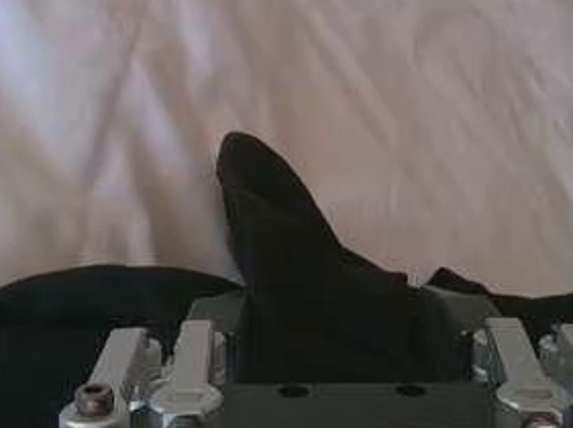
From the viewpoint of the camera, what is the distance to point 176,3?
43.4 centimetres

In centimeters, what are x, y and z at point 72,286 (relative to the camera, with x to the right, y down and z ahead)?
(-7.2, 2.4, 27.3)

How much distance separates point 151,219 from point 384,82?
26.1cm

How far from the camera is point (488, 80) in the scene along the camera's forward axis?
26.51 inches

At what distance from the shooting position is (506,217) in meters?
0.570

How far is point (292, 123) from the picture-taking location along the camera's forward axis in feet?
1.492

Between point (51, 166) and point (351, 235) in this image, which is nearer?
point (51, 166)

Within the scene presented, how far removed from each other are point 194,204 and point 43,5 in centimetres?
11.9

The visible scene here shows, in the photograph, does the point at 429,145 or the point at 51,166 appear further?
the point at 429,145

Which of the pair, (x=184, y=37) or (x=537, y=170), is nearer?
(x=184, y=37)

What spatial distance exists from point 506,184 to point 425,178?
106 mm

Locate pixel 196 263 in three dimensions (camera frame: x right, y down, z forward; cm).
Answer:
(-3.9, 2.1, 35.3)

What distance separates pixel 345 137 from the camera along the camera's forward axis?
0.486 m

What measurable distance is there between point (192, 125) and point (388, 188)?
0.473 ft

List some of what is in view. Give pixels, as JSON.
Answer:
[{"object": "black cloth", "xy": [290, 255]}]

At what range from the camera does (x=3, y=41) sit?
1.137 ft

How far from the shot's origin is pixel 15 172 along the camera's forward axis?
31.5 cm

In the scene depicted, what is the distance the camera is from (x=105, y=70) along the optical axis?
0.373 m
